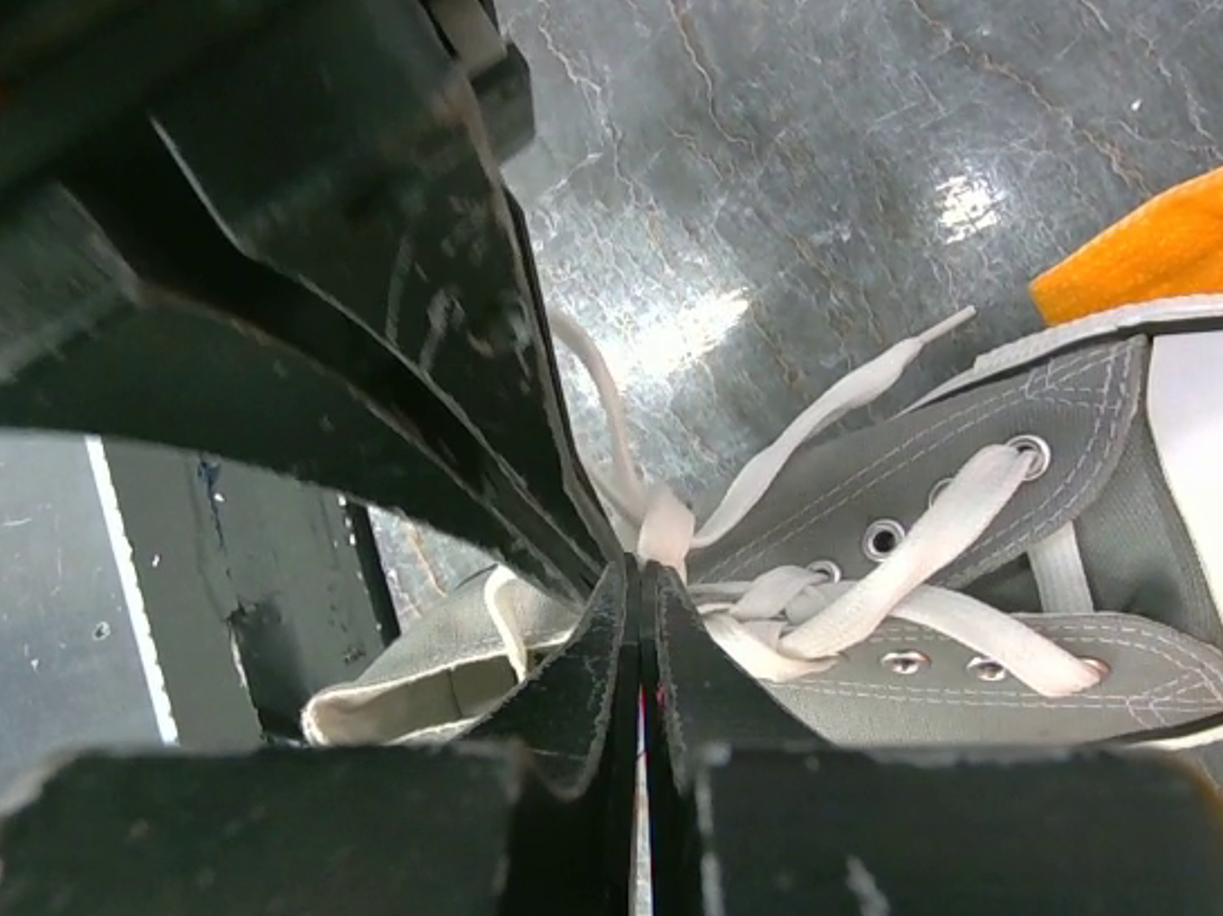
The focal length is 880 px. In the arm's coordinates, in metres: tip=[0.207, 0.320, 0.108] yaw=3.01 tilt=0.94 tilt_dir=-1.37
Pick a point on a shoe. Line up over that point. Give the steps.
Shoe: pixel (1105, 539)
Going straight down, the gripper lands at: (737, 559)
Gap right in the image ≈ 0.073 m
Gap up in the image ≈ 0.007 m
Image right, in the arm's axes = (cos(yaw), sin(yaw)) = (cos(3.01), sin(3.01)) = (-0.991, 0.131)
Image up, in the arm's axes = (-sin(yaw), cos(yaw)) = (-0.131, -0.991)
Move = gap right × image right + gap up × image up = 0.073 × (-0.991, 0.131) + 0.007 × (-0.131, -0.991) = (-0.073, 0.003) m
Target = tip + move = (0.207, 0.320) + (-0.073, 0.003) = (0.134, 0.323) m
Distance to move = √((-0.073)² + 0.003²) = 0.073 m
Lined up before moving (within 0.02 m)? 0.073 ≥ 0.02, so no
